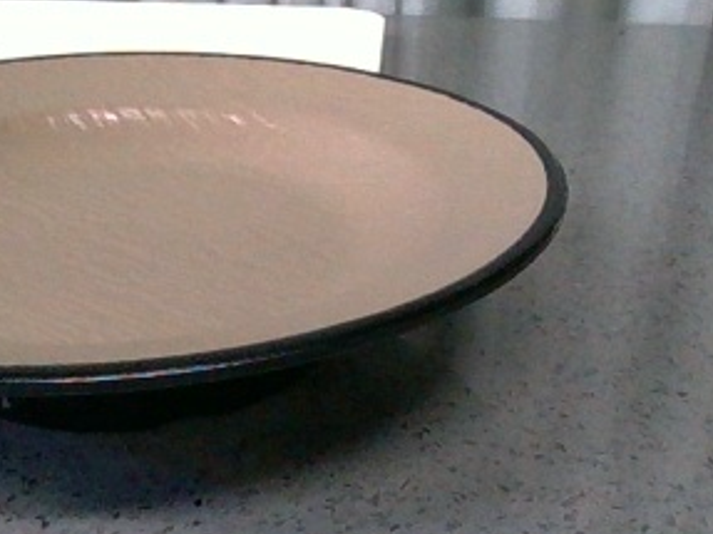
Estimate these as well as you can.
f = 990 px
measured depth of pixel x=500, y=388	25.2cm
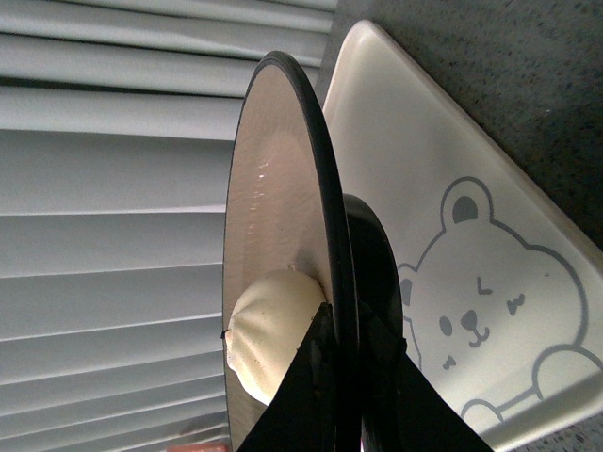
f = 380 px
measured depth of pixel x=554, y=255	13.5cm
